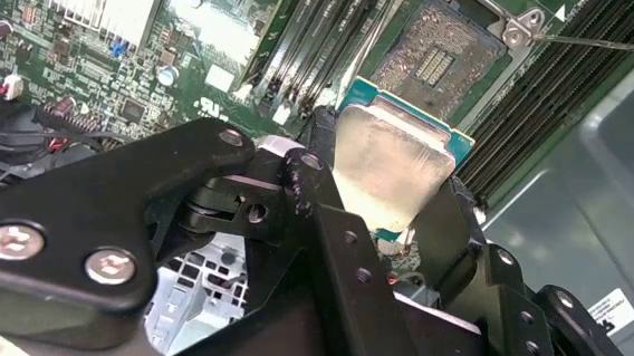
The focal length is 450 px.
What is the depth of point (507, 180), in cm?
27.5
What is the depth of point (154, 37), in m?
0.230
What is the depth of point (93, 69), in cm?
24.1
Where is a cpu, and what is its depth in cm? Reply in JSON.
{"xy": [391, 156], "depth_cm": 14.4}
